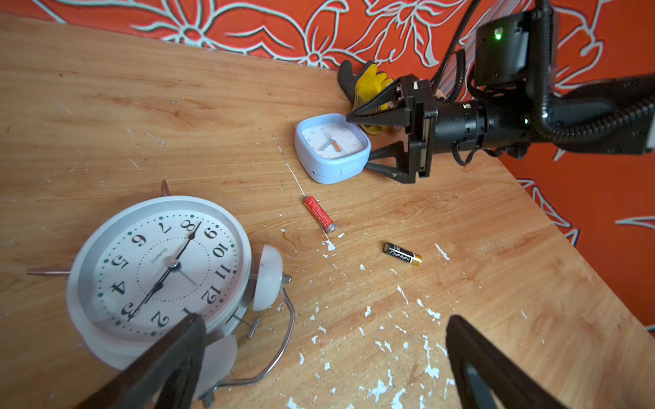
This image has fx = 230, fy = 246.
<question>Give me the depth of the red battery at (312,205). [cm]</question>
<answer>Its depth is about 27.7 cm.</answer>
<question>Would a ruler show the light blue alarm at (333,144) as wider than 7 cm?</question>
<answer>yes</answer>
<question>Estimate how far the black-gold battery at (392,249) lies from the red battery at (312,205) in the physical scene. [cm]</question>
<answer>The distance is about 11.1 cm.</answer>
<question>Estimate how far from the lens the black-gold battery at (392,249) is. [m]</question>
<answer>About 0.285 m from the camera.</answer>
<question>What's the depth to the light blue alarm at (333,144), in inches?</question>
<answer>Somewhere near 12.4 in.</answer>
